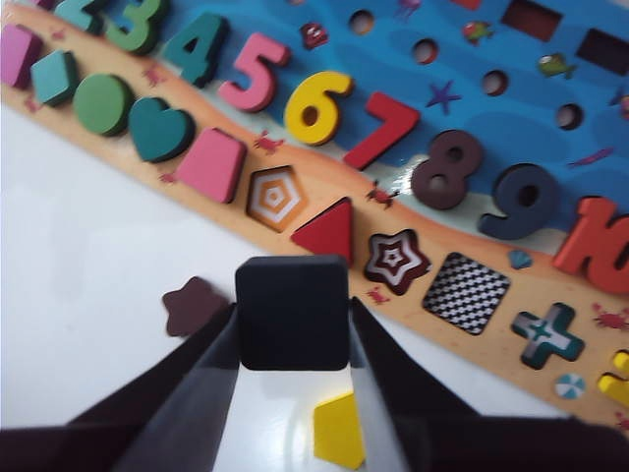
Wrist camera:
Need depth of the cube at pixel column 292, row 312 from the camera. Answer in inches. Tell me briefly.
From the lens, the cube at pixel column 292, row 312 is about 4.5 inches away.
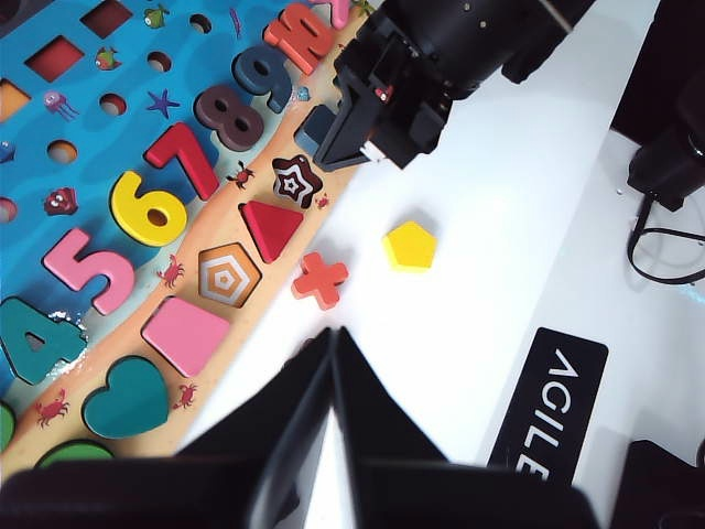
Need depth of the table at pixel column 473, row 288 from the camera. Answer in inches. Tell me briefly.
From the lens, the table at pixel column 473, row 288 is about 14.9 inches away.
